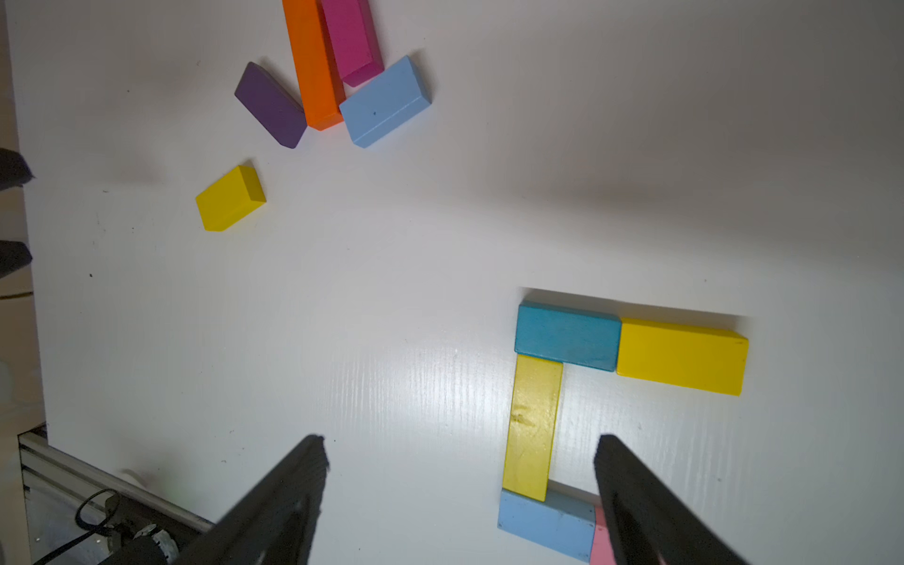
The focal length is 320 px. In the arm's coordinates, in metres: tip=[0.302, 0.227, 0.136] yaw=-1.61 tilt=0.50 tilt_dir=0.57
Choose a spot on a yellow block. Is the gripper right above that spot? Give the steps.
Yellow block: pixel (538, 373)
Spot straight below the gripper: (511, 348)
Error right in the picture ≈ 0.018 m
Error up in the picture ≈ -0.010 m
Picture right, in the arm's axes = (cos(yaw), sin(yaw)) = (cos(-1.61), sin(-1.61)) = (-0.039, -0.999)
Picture up, in the arm's axes = (-sin(yaw), cos(yaw)) = (0.999, -0.039)
Move = error right · picture right + error up · picture up = 0.018 · (-0.039, -0.999) + (-0.010) · (0.999, -0.039) = (-0.011, -0.018) m
Target = tip + move = (0.302, 0.227) + (-0.011, -0.018) = (0.291, 0.209) m
Length of the move = √((-0.011)² + (-0.018)²) = 0.021 m
Lined up (within 0.02 m)? 0.021 ≥ 0.02, so no
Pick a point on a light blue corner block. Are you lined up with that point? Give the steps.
Light blue corner block: pixel (557, 522)
Spot straight below the gripper: (511, 348)
Error right in the picture ≈ 0.032 m
Error up in the picture ≈ -0.103 m
Picture right, in the arm's axes = (cos(yaw), sin(yaw)) = (cos(-1.61), sin(-1.61)) = (-0.039, -0.999)
Picture up, in the arm's axes = (-sin(yaw), cos(yaw)) = (0.999, -0.039)
Move = error right · picture right + error up · picture up = 0.032 · (-0.039, -0.999) + (-0.103) · (0.999, -0.039) = (-0.104, -0.028) m
Target = tip + move = (0.302, 0.227) + (-0.104, -0.028) = (0.198, 0.199) m
Length of the move = √((-0.104)² + (-0.028)²) = 0.108 m
Lined up (within 0.02 m)? 0.108 ≥ 0.02, so no
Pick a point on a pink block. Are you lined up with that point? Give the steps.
Pink block: pixel (350, 22)
Spot straight below the gripper: (511, 348)
Error right in the picture ≈ -0.114 m
Error up in the picture ≈ 0.211 m
Picture right, in the arm's axes = (cos(yaw), sin(yaw)) = (cos(-1.61), sin(-1.61)) = (-0.039, -0.999)
Picture up, in the arm's axes = (-sin(yaw), cos(yaw)) = (0.999, -0.039)
Move = error right · picture right + error up · picture up = -0.114 · (-0.039, -0.999) + 0.211 · (0.999, -0.039) = (0.215, 0.106) m
Target = tip + move = (0.302, 0.227) + (0.215, 0.106) = (0.517, 0.333) m
Length of the move = √(0.215² + 0.106²) = 0.240 m
Lined up (within 0.02 m)? 0.240 ≥ 0.02, so no
